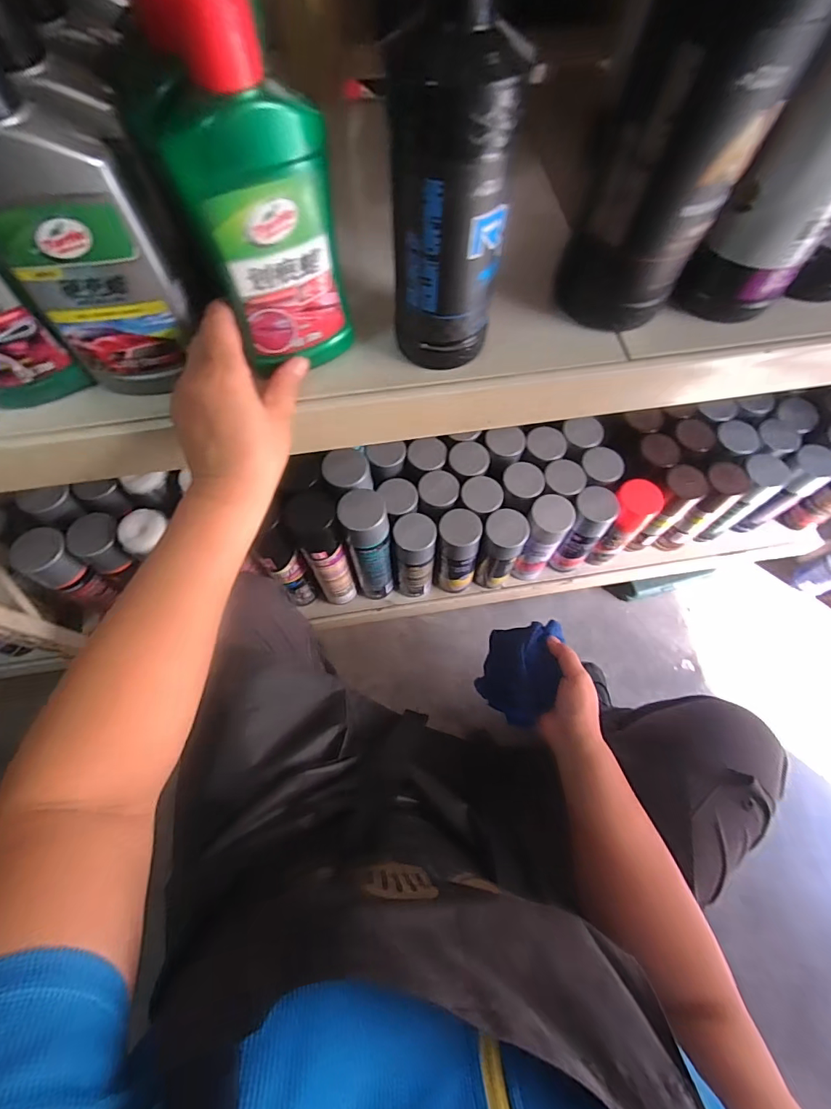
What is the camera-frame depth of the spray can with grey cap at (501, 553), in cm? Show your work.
Edges: (508, 508), (492, 589)
Physical size across the line of sight: about 13.4 cm
Size in the image = sqrt((508 - 492)^2 + (589 - 508)^2) = 83 px
Focal length: about 460 px
Distance = focal length * physical size / size in the image = 460 * 13.4 / 83 = 74.3 cm
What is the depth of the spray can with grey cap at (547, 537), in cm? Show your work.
Edges: (559, 495), (530, 581)
Physical size across the line of sight: about 14.4 cm
Size in the image = sqrt((559 - 530)^2 + (581 - 495)^2) = 91 px
Distance = focal length * physical size / size in the image = 460 * 14.4 / 91 = 72.8 cm
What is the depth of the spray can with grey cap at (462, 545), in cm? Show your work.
Edges: (461, 508), (456, 593)
Physical size across the line of sight: about 13.8 cm
Size in the image = sqrt((461 - 456)^2 + (593 - 508)^2) = 85 px
Distance = focal length * physical size / size in the image = 460 * 13.8 / 85 = 74.7 cm
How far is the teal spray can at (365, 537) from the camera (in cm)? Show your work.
Edges: (355, 489), (384, 598)
Physical size across the line of sight: about 17.1 cm
Size in the image = sqrt((384 - 355)^2 + (598 - 489)^2) = 113 px
Distance = focal length * physical size / size in the image = 460 * 17.1 / 113 = 69.6 cm
